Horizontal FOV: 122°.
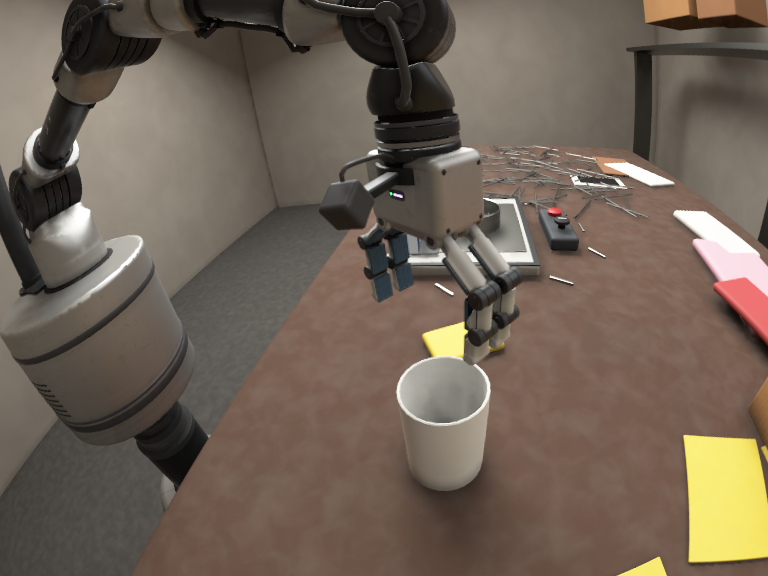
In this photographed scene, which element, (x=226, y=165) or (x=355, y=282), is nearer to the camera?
(x=355, y=282)

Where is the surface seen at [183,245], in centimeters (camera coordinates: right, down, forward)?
(-168.2, -35.7, 269.5)

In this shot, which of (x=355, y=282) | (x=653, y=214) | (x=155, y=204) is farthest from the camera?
(x=155, y=204)

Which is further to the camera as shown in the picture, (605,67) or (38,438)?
(605,67)

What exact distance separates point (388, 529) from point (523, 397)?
28.2cm

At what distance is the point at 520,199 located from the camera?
1.223 metres

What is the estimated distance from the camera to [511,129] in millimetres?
3062

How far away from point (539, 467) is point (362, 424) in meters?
0.265

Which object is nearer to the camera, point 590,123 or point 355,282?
point 355,282

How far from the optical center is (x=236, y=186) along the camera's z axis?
3.362m

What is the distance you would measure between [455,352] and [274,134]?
374.1 centimetres

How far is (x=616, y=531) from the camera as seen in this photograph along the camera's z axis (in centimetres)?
30.0

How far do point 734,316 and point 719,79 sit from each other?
2415 millimetres

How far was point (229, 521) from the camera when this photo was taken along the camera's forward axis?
38.8 cm

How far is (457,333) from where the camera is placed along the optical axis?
64.1cm

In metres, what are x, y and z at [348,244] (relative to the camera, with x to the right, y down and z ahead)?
(-0.107, -0.131, 1.075)

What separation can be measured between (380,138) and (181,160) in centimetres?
305.7

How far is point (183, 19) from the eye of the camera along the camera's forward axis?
21.2cm

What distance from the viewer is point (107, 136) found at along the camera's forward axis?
1826 millimetres

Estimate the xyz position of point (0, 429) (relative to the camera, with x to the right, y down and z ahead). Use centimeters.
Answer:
(-212.8, 78.5, 106.3)

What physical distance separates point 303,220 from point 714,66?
3937 millimetres

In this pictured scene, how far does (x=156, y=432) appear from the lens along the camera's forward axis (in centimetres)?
62.4

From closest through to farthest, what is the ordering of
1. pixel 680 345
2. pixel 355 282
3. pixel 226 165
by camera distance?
1. pixel 680 345
2. pixel 355 282
3. pixel 226 165
